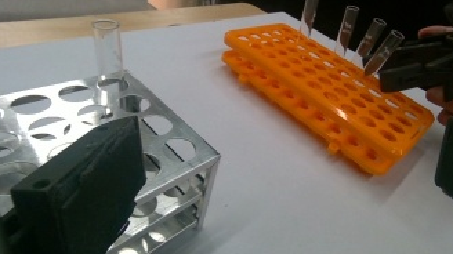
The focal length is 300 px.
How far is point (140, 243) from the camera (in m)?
0.178
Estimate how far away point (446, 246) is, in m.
0.260
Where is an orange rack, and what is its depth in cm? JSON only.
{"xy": [370, 123], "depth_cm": 29.8}
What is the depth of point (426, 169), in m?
0.339
